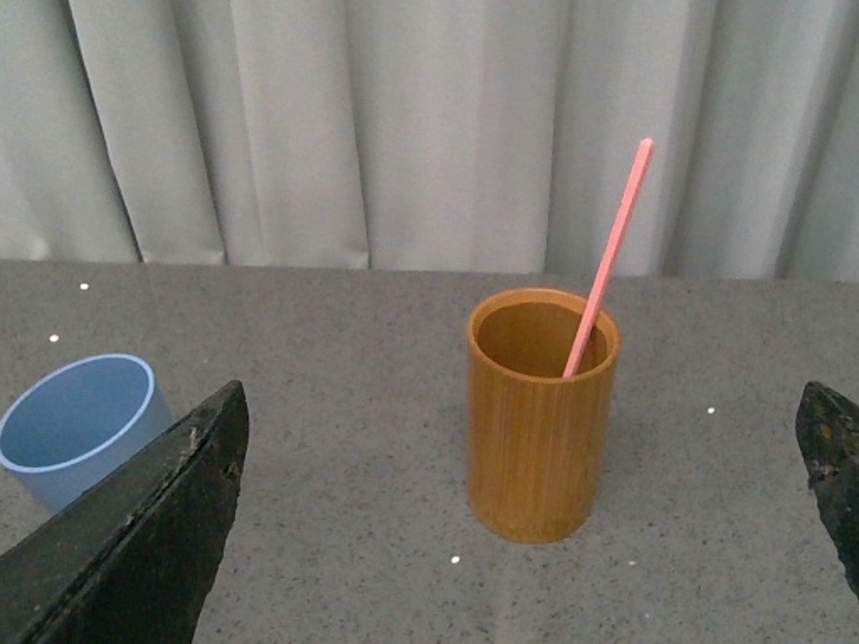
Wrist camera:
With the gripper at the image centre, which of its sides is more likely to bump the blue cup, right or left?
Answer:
left
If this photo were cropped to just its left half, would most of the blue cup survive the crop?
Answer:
yes
